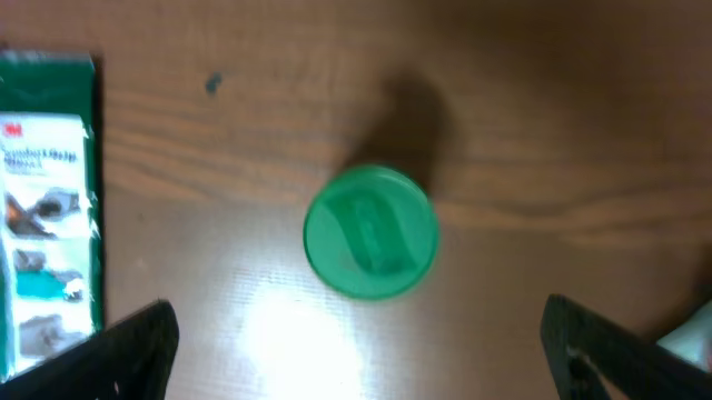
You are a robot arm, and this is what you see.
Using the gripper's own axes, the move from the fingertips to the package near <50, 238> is 22 cm to the left, 6 cm down and 15 cm forward.
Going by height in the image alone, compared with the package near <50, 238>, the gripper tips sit lower.
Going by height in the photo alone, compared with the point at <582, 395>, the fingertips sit higher.
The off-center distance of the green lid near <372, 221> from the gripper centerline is 1 cm to the right.
